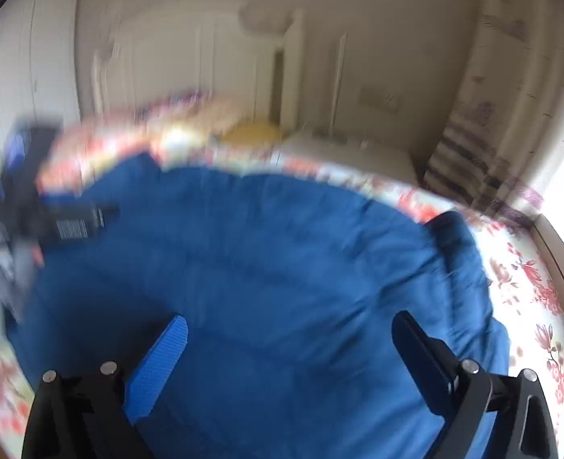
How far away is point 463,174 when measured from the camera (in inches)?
25.06

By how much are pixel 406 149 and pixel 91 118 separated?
1.806 m

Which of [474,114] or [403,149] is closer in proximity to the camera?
[474,114]

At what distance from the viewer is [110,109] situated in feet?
4.123

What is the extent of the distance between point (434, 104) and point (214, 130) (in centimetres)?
90.0

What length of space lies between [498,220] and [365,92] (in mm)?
780

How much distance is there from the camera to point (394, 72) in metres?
0.797

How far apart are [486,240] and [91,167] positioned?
675 mm

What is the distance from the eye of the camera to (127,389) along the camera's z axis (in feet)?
0.170

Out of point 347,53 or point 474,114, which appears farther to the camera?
point 347,53

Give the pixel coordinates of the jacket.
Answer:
[270,262]

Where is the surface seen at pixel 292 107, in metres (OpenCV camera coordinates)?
(0.043, -0.534, 1.005)

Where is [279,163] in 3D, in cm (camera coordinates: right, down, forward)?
(-0.4, -10.9, 40.4)

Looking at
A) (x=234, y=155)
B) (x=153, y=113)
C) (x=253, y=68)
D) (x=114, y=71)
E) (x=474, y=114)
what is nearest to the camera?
(x=234, y=155)

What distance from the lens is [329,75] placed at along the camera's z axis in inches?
35.56

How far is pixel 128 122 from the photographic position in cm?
44.9

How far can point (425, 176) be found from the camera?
0.769 m

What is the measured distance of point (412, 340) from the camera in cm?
8.2
